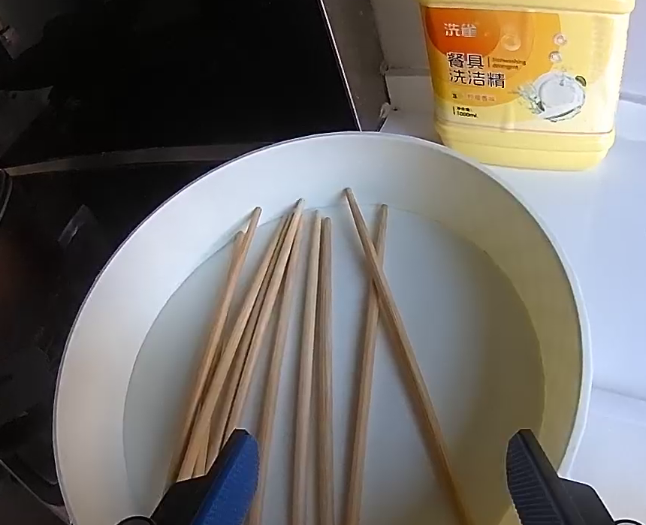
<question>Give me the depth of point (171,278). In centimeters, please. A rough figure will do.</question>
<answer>It's about 33cm away.</answer>
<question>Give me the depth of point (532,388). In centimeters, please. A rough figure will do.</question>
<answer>It's about 21cm away.</answer>
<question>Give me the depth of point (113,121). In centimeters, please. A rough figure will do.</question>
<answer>It's about 50cm away.</answer>
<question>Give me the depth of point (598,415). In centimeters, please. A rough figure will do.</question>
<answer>It's about 20cm away.</answer>
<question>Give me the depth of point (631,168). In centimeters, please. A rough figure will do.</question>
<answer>It's about 31cm away.</answer>
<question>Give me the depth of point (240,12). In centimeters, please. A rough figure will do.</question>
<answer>It's about 32cm away.</answer>
